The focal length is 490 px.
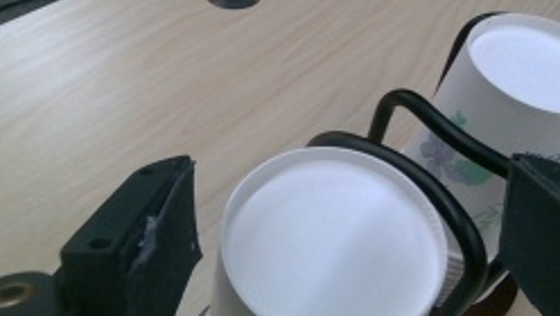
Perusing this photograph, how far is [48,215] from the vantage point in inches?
10.85

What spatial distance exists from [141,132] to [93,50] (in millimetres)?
91

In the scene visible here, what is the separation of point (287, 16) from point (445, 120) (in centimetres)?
27.9

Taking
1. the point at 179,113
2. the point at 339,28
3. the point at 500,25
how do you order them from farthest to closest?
1. the point at 339,28
2. the point at 179,113
3. the point at 500,25

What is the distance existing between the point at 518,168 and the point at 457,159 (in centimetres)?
8.6

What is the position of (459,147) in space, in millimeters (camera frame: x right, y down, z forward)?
(56, -3, 151)

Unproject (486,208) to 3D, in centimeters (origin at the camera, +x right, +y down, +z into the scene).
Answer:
(7.8, 1.9, 18.1)

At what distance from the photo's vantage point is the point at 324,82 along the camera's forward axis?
0.36m

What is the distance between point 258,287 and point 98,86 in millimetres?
271

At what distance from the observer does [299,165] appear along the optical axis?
0.432 ft

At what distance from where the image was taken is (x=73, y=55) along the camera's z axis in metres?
0.36

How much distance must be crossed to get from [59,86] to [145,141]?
0.260ft

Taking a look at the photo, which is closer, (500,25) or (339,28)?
(500,25)

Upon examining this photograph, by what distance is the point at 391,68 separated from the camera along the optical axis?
1.224 ft

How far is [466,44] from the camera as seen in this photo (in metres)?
0.17

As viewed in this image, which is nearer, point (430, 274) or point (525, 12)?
point (430, 274)

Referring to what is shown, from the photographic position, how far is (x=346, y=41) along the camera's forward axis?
1.281 feet

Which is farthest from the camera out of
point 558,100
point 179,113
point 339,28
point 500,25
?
point 339,28

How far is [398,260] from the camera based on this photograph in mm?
117

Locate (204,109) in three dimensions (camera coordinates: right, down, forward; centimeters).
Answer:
(-5.0, -3.3, 33.3)

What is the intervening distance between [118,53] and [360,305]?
309mm

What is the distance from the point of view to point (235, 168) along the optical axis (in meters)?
0.30

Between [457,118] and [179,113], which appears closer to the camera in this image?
[457,118]
